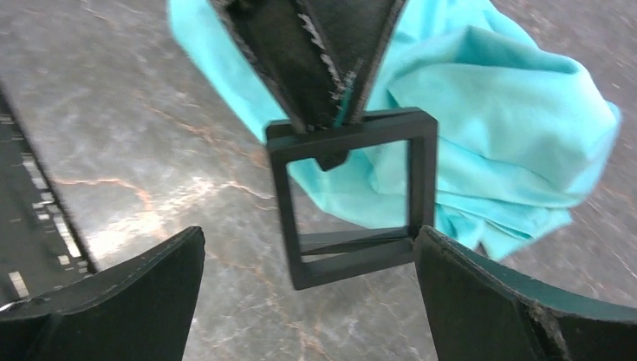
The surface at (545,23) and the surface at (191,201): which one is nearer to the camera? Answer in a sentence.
The surface at (191,201) is nearer.
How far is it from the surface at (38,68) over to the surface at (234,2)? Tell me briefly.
Roughly 9.8 inches.
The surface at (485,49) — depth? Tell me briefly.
Roughly 10.2 inches from the viewpoint.
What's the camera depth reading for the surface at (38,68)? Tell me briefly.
Looks like 11.0 inches.
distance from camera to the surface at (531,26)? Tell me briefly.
Roughly 14.8 inches from the viewpoint.
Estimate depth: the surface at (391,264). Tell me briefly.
Maybe 6.9 inches.
